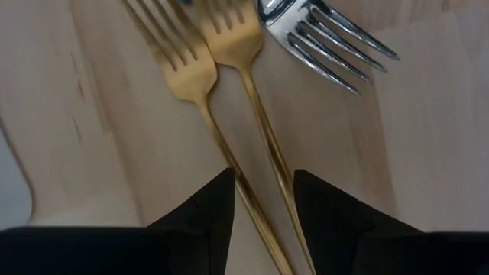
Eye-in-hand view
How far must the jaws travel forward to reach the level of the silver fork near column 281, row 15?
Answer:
approximately 2.7 cm
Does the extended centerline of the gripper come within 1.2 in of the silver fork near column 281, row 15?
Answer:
no
